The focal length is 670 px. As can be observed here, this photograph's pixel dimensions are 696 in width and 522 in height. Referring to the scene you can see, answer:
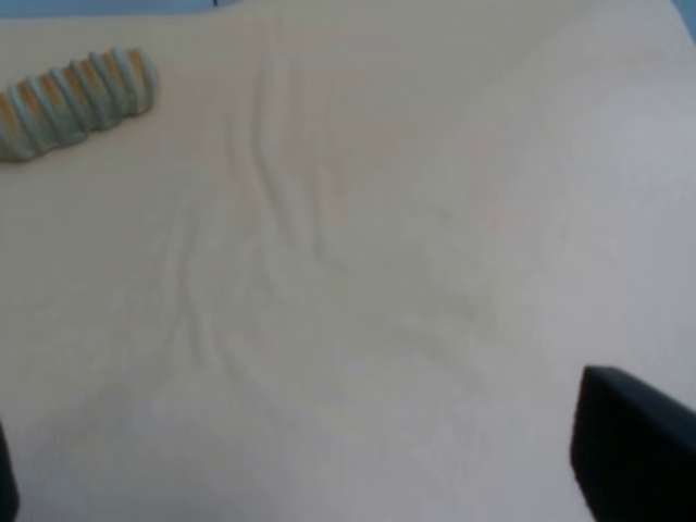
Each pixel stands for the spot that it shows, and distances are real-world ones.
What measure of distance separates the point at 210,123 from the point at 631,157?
1.046ft

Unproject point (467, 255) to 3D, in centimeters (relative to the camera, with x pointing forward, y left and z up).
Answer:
(44.7, -7.5, 1.3)

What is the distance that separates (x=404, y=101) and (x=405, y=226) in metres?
0.126

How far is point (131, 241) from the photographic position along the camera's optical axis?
46.7cm

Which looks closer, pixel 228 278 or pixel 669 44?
pixel 228 278

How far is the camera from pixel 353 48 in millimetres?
572

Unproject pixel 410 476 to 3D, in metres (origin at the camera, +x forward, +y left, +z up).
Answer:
(0.366, -0.031, -0.110)

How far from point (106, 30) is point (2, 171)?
174 mm

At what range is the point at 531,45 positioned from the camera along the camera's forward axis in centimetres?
56.1

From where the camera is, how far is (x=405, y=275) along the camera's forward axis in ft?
1.443

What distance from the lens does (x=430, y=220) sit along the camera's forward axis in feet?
1.524

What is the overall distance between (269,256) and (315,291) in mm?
45

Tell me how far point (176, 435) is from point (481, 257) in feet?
0.728

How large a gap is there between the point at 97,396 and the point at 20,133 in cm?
22.0

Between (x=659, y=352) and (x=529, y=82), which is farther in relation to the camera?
(x=529, y=82)

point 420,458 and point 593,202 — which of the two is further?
point 593,202

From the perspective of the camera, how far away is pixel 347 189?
48.5cm

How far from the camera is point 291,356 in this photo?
41.1 cm

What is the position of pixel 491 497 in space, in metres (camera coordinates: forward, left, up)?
(0.357, -0.073, -0.118)

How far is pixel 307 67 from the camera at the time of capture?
561mm

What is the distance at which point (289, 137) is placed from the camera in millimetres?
517
